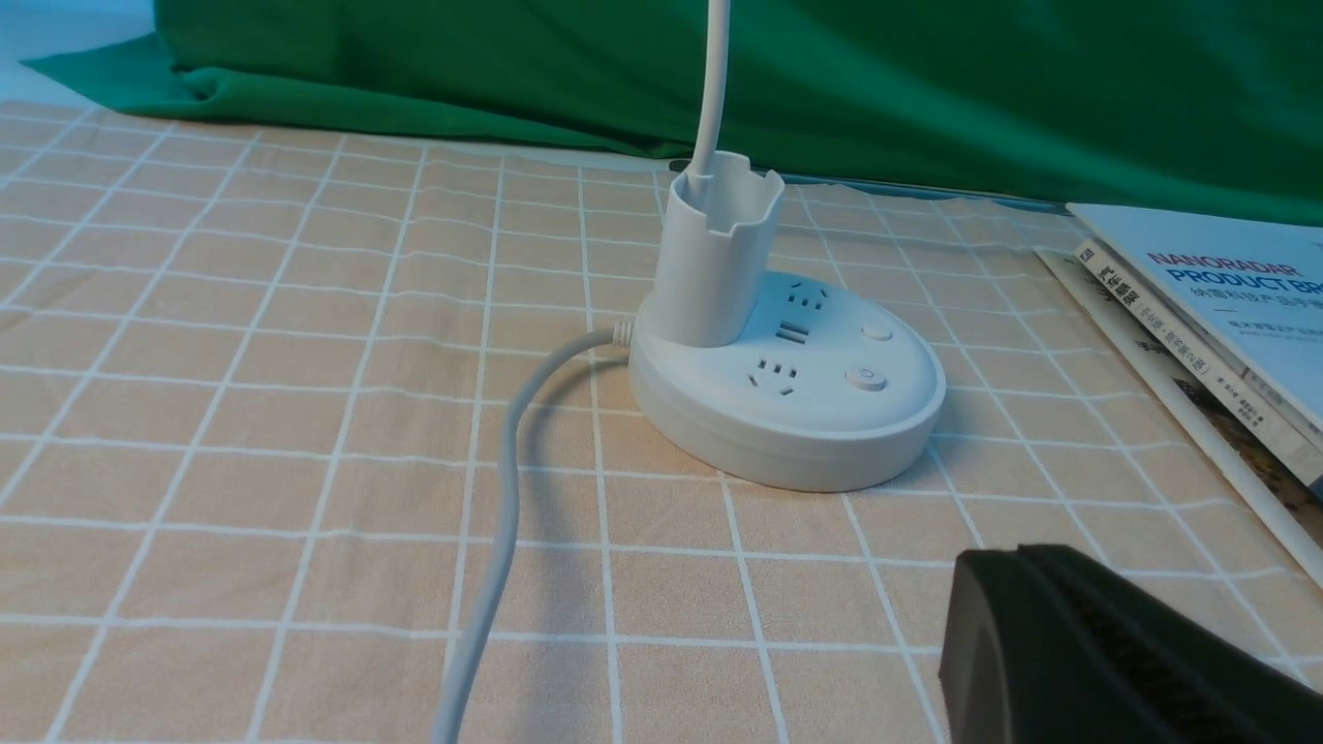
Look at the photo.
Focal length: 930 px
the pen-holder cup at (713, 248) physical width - 4.1 centimetres
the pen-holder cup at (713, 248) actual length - 7.6 centimetres
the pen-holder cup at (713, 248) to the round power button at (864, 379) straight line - 8.0 centimetres
